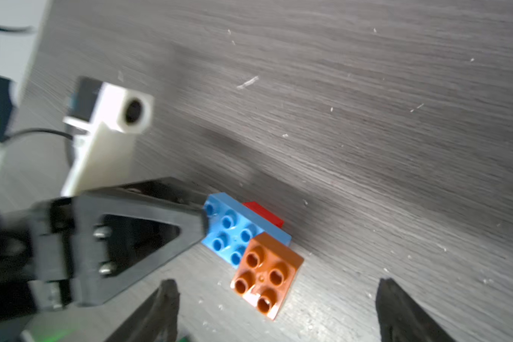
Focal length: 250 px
Side of the orange-brown brick with respect to the end effector: left or right? Tell me briefly.
In this image, the orange-brown brick sits on the gripper's left.
tcp to the orange-brown brick along the approach axis, how far
Tell me briefly.
Depth-wise, along the approach, the orange-brown brick lies in front of the fingers by 3.6cm.
